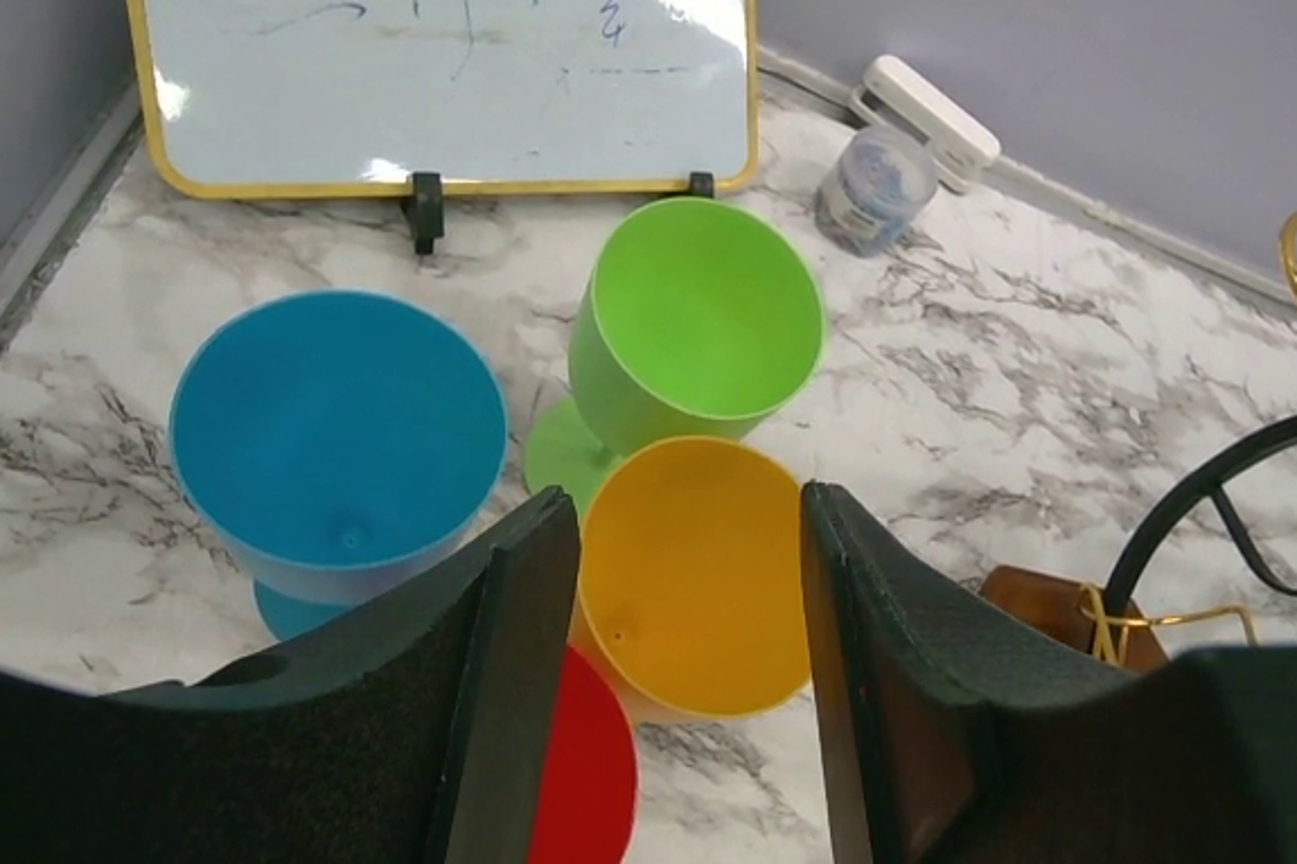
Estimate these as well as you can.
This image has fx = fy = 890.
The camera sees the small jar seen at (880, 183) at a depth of 510 millimeters.
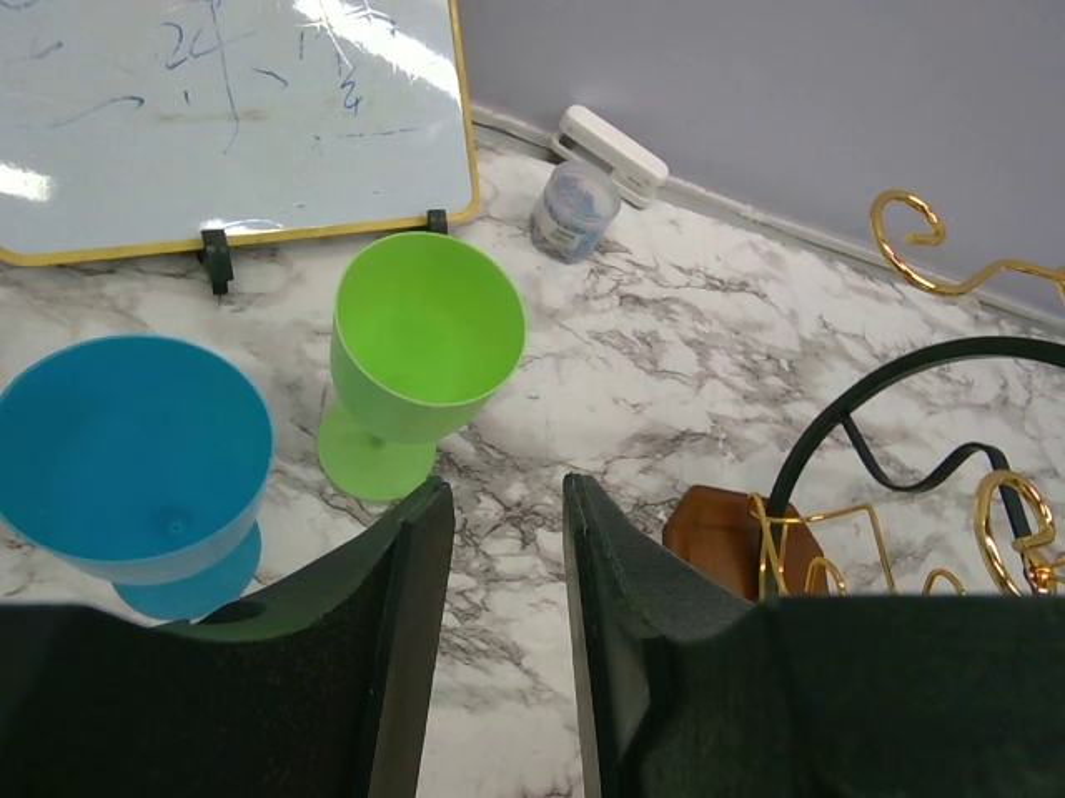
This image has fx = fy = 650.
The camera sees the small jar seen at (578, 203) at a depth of 492 millimeters.
